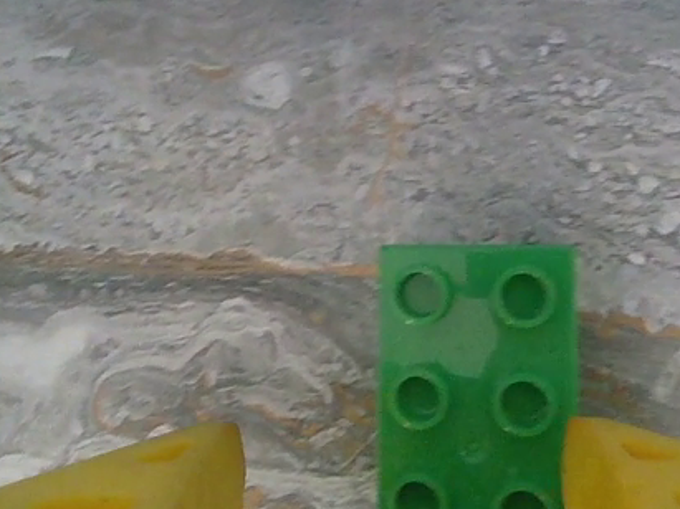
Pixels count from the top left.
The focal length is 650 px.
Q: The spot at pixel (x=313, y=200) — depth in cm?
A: approx. 13.1 cm
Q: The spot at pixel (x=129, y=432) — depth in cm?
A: approx. 14.3 cm
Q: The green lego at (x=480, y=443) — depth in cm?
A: approx. 10.1 cm
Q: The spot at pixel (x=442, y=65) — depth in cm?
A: approx. 12.3 cm
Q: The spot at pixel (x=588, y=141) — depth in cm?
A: approx. 11.5 cm
